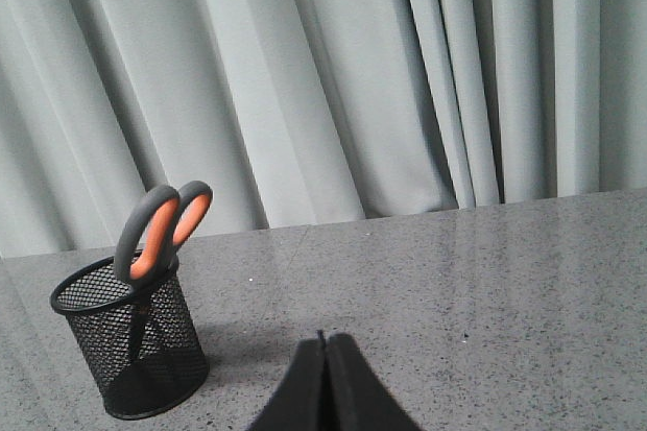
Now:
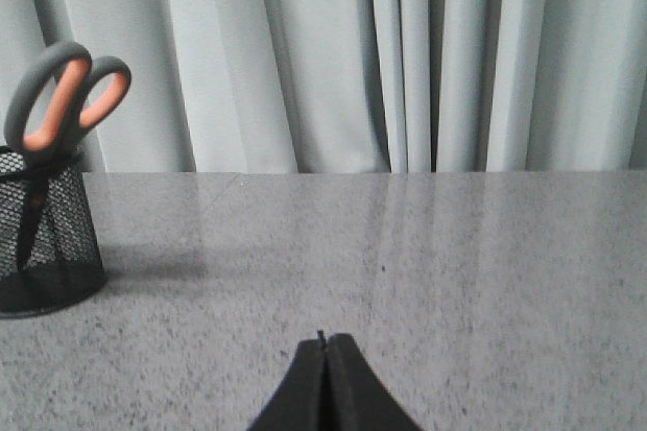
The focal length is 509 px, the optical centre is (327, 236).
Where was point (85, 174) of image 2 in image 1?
hidden
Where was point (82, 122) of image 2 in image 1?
[175, 241]
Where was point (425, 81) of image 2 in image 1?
[483, 115]
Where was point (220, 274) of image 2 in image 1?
hidden
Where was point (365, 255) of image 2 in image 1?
[445, 319]
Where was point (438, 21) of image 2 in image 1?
[490, 54]
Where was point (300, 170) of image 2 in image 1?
[367, 214]
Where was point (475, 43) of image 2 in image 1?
[531, 71]
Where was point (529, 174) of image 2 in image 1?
[604, 196]
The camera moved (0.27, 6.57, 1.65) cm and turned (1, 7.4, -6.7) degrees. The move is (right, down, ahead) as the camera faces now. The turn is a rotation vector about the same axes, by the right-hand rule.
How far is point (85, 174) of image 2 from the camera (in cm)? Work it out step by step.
In image 1: hidden, so can't triangulate
Estimated depth ≈ 63.9 cm
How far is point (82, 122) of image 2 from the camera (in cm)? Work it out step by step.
In image 1: (175, 241)
Lens distortion: small
With the camera's turn undone = (175, 241) rotated by (-1, -7.4, 6.7) degrees = (100, 228)
Shift in y = 228 − 122 = 106 px
Pixels from centre = 228 − 236 = -8 px
Depth = (focal length × move down − pixels from centre × move ahead) / shift = (509 × 6.57 − (-8) × 1.65) / 106 = (3344.13 − (-13.2)) / 106 = 3357.33 / 106 = 31.7 cm
